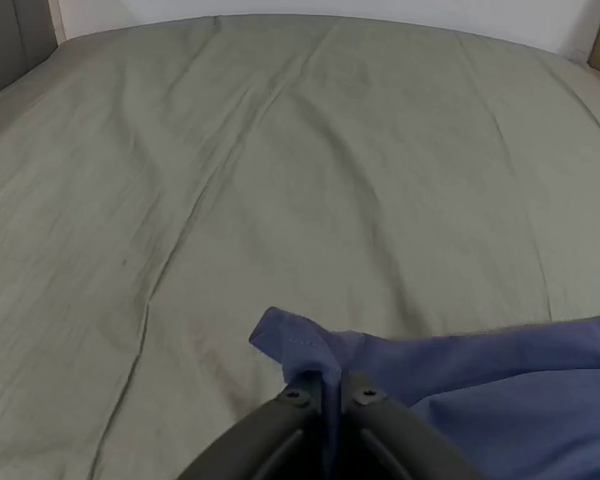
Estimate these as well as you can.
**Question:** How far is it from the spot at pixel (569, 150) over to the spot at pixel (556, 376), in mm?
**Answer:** roughly 330mm

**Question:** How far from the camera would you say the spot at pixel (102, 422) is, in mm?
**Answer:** roughly 159mm

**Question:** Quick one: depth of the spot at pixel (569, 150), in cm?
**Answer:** roughly 35.3cm

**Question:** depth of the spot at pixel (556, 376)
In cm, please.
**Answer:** roughly 16.1cm

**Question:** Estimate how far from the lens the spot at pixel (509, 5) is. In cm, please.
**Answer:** roughly 69.0cm

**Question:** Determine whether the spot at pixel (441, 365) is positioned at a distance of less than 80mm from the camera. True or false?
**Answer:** false

